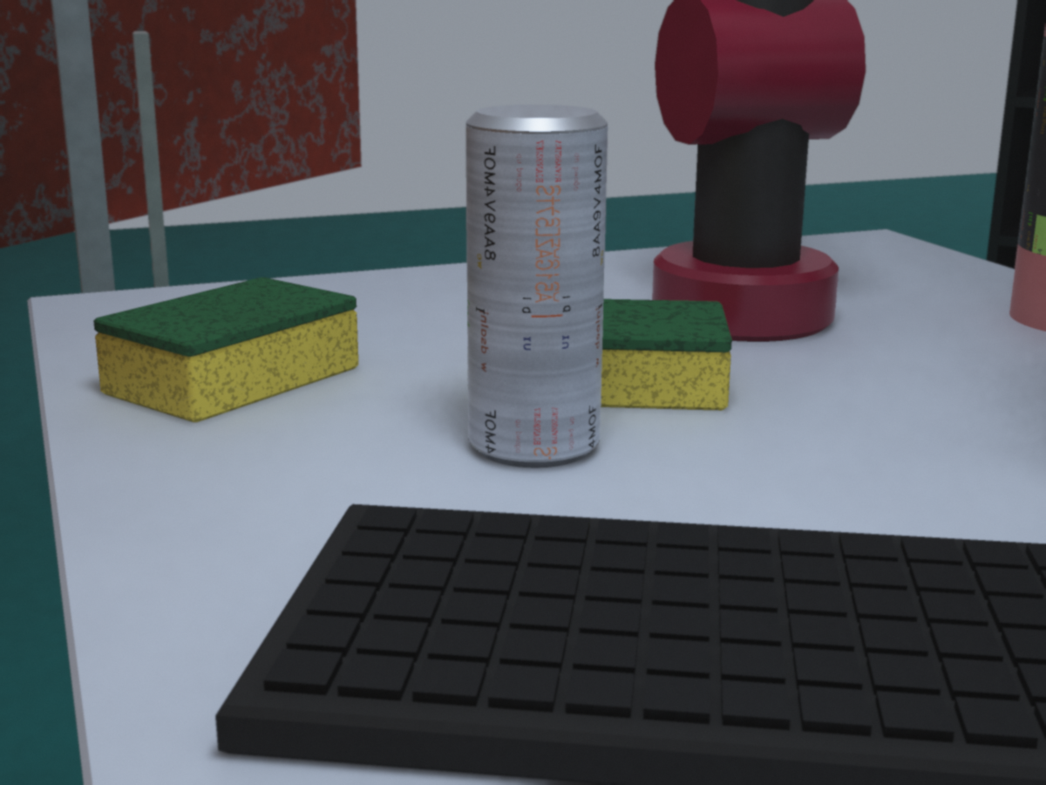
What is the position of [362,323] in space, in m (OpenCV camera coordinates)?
(-0.087, -0.037, 0.712)

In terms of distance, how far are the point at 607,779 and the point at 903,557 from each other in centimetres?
13.9

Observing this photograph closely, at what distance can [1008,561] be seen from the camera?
1.306 feet

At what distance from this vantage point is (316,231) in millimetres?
4650

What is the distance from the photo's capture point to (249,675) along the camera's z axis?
0.34 m

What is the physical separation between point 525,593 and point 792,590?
0.08 metres

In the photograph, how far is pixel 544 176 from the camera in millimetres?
474

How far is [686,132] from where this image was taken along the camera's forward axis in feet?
2.21

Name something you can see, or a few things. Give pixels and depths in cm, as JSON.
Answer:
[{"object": "sponge", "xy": [226, 346], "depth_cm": 56.4}]

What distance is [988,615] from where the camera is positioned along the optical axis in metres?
0.37

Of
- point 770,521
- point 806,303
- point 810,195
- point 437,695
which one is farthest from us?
point 810,195

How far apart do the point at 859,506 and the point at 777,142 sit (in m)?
0.25

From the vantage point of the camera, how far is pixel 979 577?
389mm

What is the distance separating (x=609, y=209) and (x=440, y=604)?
4.77 metres

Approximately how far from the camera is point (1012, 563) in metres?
0.40

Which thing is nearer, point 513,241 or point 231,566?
point 231,566

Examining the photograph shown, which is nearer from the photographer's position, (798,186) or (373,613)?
(373,613)

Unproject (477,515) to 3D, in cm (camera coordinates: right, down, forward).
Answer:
(-1.5, 4.0, 43.6)
